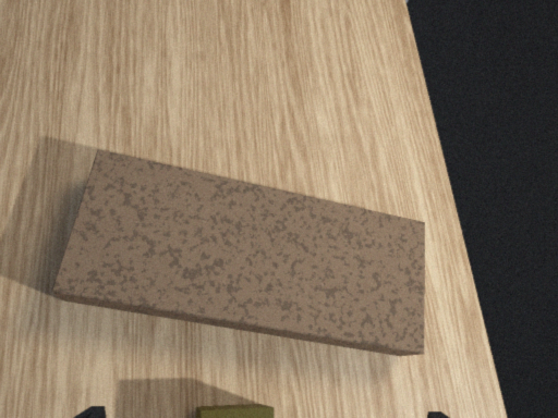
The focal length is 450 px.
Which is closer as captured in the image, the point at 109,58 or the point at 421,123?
the point at 109,58

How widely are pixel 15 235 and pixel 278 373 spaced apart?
0.599 ft

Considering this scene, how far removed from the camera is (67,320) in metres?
0.263

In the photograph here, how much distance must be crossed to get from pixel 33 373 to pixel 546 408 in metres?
0.700

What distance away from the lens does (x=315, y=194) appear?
0.332m

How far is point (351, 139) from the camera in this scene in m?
0.357

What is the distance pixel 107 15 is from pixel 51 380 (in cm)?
26.1

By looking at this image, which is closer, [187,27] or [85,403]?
[85,403]

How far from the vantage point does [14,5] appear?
0.326 m

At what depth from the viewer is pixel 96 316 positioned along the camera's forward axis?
267 millimetres

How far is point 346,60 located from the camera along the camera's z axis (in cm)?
38.4

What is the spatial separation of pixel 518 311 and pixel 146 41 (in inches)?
26.40

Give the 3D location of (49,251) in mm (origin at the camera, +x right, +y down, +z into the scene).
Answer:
(-140, 26, 274)

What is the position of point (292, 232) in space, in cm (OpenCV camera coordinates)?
(0.9, 1.5, 28.1)

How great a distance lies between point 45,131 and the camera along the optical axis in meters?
0.299

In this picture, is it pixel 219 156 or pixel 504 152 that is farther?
pixel 504 152

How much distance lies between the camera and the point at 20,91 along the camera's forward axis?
11.98 inches

